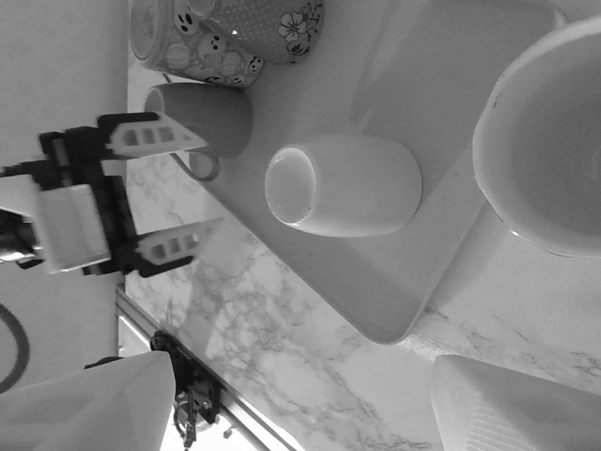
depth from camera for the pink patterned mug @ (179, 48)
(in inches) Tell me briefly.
Somewhere near 13.5 inches.
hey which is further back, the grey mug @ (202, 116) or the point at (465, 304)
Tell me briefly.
Probably the grey mug @ (202, 116).
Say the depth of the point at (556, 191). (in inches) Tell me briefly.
7.7 inches from the camera.
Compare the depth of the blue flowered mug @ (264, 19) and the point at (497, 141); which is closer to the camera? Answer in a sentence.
The closer one is the point at (497, 141).
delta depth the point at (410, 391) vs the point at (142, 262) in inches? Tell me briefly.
2.1 inches farther.
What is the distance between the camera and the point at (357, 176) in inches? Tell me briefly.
9.6 inches from the camera.
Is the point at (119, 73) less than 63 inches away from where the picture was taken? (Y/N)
Y
